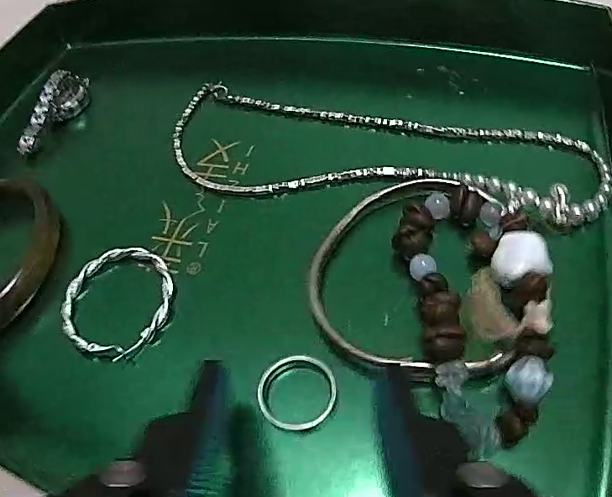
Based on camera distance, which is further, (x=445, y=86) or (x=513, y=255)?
(x=445, y=86)

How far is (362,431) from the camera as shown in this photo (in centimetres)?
12.6

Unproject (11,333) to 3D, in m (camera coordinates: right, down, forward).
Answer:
(-0.102, 0.030, 0.158)

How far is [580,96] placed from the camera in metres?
0.188

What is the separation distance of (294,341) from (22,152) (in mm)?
161

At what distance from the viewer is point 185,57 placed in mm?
242

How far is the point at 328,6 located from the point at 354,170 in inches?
3.76

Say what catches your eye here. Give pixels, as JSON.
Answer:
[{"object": "chain necklace", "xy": [374, 139]}, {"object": "small plain silver ring", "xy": [296, 395]}, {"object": "beaded bracelet", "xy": [467, 290]}, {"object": "brown bangle", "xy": [30, 257]}]

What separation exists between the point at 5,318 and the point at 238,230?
0.089m

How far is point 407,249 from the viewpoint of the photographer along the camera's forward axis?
149mm

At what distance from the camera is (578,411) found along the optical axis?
11.8 centimetres

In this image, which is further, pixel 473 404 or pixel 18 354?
pixel 18 354

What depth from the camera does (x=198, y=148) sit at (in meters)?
0.198

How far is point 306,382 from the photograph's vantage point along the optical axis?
136mm

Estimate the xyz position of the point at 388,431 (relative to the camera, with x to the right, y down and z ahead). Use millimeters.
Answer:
(17, 38, 103)

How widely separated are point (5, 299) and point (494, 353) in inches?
6.16

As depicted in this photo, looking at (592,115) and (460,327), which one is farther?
(592,115)

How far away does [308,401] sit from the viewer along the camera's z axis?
0.435 ft
